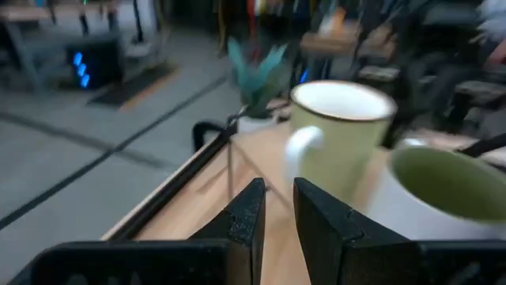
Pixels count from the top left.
Need to align with the pale green mug at x=327, y=101: what's my horizontal and vertical correction? Reply in plain English.
Roughly 5.8 cm to the right and 1.1 cm up.
How far ahead of the fingertips is the pale green mug at x=327, y=101, measured along the gripper's pointing direction? Reply in plain English.
Still 14.5 cm.
